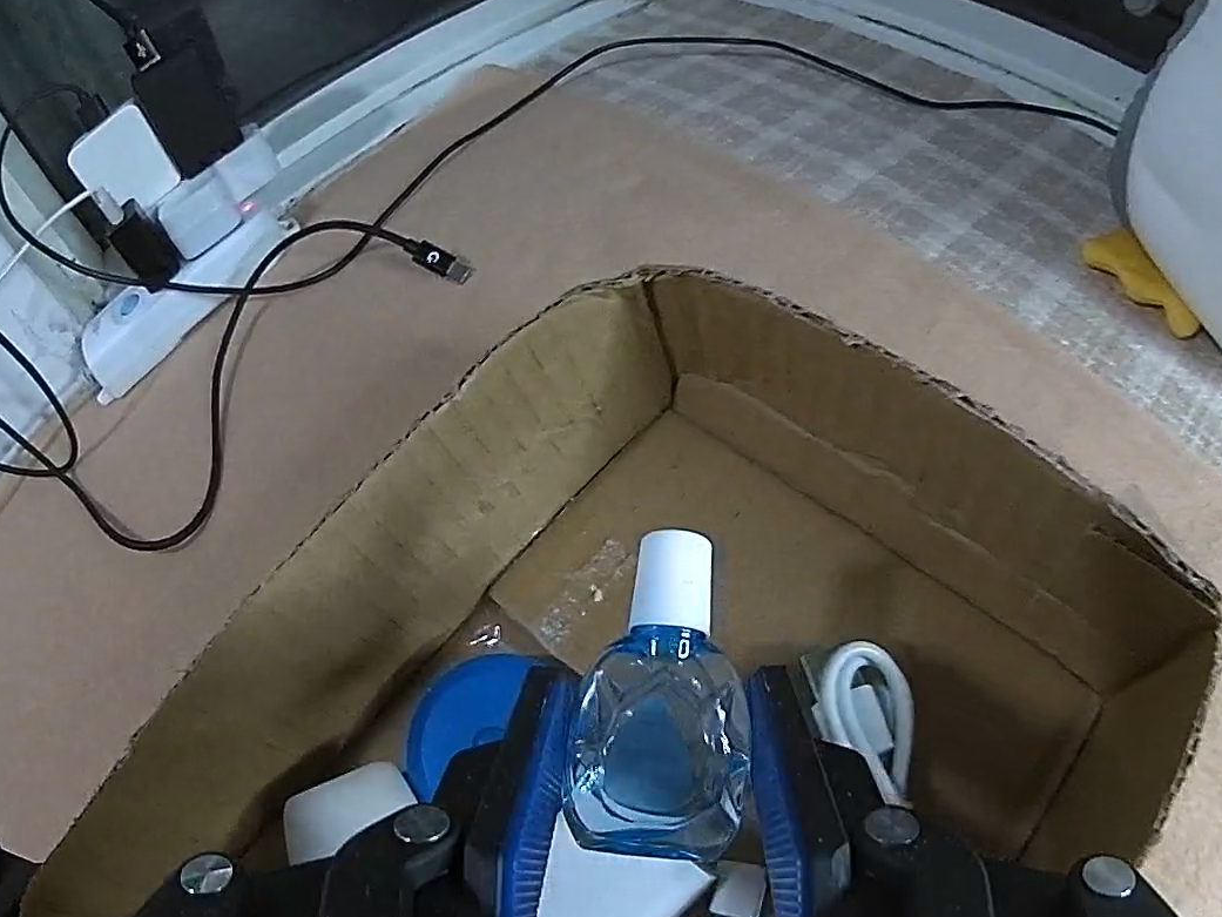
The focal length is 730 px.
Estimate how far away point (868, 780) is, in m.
0.086
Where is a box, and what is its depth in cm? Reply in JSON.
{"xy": [863, 504], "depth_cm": 18.7}
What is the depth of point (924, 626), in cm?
17.6
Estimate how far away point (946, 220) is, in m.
0.258
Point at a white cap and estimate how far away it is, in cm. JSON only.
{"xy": [674, 557], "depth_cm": 12.3}
